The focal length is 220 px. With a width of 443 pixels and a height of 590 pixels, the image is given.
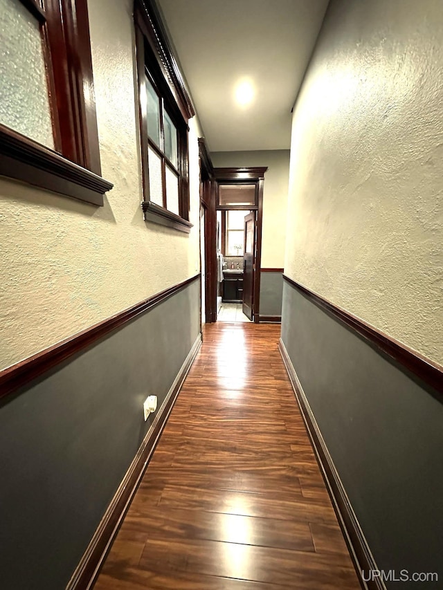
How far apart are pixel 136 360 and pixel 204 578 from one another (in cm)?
89

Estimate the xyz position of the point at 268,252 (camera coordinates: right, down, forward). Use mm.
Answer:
(791, -715, 3803)

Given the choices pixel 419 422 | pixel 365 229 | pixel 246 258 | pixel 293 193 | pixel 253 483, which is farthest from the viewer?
pixel 246 258

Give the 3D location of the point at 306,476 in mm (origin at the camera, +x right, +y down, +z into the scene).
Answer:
(473, 1008, 1243)

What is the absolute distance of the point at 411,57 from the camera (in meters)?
0.68

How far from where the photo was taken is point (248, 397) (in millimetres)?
1930

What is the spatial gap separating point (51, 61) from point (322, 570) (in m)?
2.02

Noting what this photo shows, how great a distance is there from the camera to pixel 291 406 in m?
1.82

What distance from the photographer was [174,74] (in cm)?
159

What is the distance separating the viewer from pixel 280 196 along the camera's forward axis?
361 cm

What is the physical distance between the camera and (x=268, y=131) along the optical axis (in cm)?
297

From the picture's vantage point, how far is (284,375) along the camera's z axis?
89.5 inches

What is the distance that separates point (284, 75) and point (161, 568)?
3345 mm

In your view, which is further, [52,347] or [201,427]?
[201,427]

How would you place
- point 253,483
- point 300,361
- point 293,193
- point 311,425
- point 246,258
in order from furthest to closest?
point 246,258 > point 293,193 > point 300,361 > point 311,425 > point 253,483

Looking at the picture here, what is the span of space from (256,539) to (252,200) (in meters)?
5.03

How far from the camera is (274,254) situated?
12.5 feet

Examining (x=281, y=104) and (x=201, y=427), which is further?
(x=281, y=104)

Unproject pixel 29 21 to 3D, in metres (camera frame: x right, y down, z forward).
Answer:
(-0.54, -0.76, 0.63)

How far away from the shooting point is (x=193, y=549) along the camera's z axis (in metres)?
0.94

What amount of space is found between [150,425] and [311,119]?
2458mm

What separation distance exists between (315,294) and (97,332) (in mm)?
1287

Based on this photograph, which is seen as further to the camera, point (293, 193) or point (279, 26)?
point (293, 193)
